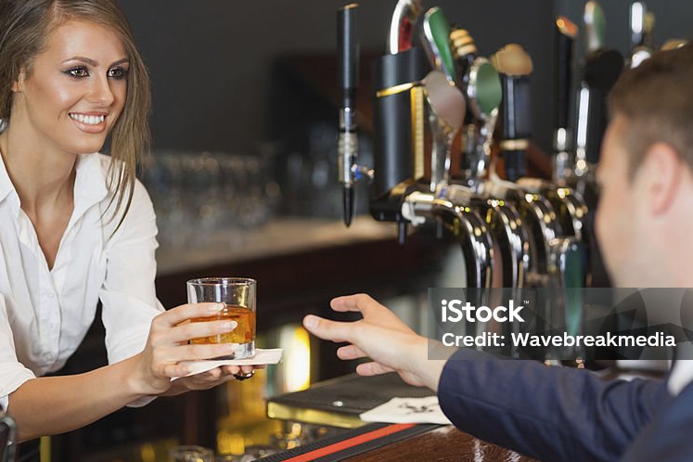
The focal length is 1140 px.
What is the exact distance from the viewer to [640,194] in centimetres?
115

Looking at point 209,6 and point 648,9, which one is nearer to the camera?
point 209,6

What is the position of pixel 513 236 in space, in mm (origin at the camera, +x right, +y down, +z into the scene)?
(292, 9, 1996)

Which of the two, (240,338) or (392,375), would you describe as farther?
(392,375)

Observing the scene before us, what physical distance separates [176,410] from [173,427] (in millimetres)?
50

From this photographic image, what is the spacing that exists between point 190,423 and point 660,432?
248 cm

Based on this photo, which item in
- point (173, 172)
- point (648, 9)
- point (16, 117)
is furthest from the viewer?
point (648, 9)

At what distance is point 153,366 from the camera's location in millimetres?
1609

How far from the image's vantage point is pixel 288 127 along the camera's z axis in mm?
4490

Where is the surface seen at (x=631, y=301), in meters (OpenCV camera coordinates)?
(0.52, 0.13, 2.10)

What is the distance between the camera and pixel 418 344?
1493mm

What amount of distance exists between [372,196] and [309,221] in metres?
2.29

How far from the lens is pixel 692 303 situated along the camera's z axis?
4.43 ft

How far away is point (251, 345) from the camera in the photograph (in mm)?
1644

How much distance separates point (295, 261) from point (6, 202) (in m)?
1.85

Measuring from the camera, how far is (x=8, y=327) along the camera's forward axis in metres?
1.77

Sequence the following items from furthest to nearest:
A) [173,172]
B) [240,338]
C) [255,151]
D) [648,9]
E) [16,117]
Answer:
1. [648,9]
2. [255,151]
3. [173,172]
4. [16,117]
5. [240,338]

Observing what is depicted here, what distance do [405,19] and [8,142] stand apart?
2.40ft

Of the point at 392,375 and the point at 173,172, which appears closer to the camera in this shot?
the point at 392,375

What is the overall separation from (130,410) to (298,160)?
55.7 inches

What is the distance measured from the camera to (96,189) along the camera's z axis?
2042 mm

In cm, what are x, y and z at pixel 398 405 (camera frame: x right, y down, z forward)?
(9, 30, 197)

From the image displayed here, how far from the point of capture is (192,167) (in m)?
3.76
